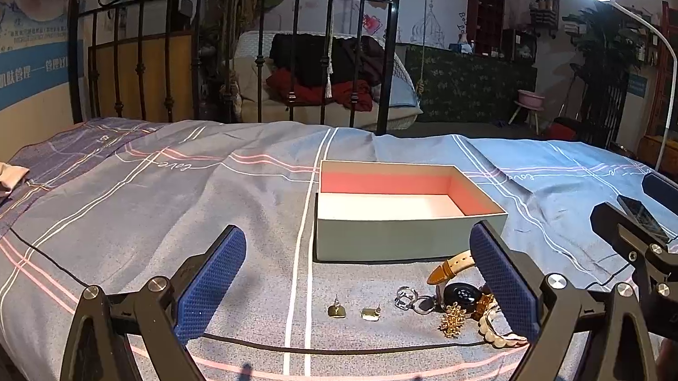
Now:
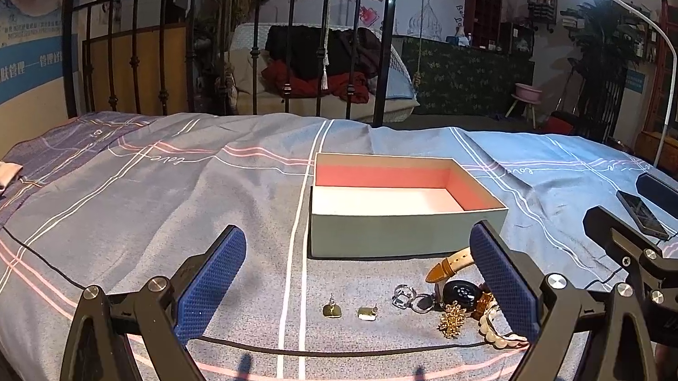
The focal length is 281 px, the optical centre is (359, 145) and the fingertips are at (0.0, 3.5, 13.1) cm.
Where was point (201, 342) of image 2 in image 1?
[210, 340]
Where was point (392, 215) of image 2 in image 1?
[395, 220]
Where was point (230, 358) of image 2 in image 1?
[238, 356]
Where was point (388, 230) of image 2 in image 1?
[391, 234]
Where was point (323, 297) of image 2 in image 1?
[328, 299]
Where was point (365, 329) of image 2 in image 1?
[368, 329]
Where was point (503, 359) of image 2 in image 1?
[501, 357]
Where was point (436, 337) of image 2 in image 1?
[437, 336]
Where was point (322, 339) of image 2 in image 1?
[327, 337]
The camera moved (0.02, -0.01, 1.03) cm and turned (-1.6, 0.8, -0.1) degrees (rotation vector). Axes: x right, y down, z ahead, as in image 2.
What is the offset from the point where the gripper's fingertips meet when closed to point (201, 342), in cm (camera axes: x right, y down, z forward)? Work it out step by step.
In image 1: (210, 340)
Lens distortion: too large to triangulate
Depth ≈ 12.8 cm
Right of the camera ≈ -10.4 cm
Down from the camera ≈ 13.0 cm
Offset = (right, down, depth) − fingertips = (-10.4, 13.0, 12.8) − (0.0, 3.5, 13.1) = (-10.4, 9.5, -0.3) cm
Between the fingers? no
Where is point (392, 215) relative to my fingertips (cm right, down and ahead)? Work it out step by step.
In image 1: (395, 220)
Lens distortion: small
Corrected for the turn = (395, 220) rotated by (1.6, -0.8, 0.1) degrees = (391, 212)
Shift in y = 212 − 215 = -3 px, too small to triangulate
Depth ≈ 23.5 cm
Right of the camera ≈ 2.8 cm
Down from the camera ≈ 6.0 cm
Offset = (right, down, depth) − fingertips = (2.8, 6.0, 23.5) − (0.0, 3.5, 13.1) = (2.8, 2.5, 10.4) cm
Between the fingers? no
